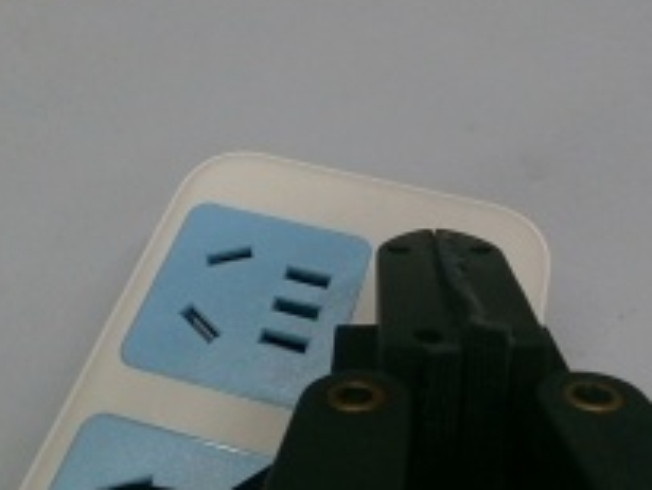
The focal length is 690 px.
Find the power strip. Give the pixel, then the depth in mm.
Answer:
(236, 224), 125 mm

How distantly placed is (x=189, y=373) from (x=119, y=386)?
1.1 cm

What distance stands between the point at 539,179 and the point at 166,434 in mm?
106

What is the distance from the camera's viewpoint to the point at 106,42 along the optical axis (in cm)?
20.0

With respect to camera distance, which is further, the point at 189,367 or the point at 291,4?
the point at 291,4

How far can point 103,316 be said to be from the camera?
0.492 ft

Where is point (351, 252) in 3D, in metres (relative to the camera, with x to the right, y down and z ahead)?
(0.005, 0.002, 0.120)

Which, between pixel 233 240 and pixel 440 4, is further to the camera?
pixel 440 4

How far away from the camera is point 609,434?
6.6 cm

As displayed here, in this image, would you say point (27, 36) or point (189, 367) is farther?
point (27, 36)

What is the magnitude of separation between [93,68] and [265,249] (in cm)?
10.1

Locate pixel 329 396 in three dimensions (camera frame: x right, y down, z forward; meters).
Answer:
(0.000, 0.016, 0.072)

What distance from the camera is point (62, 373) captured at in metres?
0.143

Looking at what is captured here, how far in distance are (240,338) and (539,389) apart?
0.053m

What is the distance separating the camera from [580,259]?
15.1 centimetres

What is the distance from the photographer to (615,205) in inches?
6.27

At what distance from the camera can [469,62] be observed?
189 millimetres

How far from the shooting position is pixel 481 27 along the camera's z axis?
19.6 centimetres
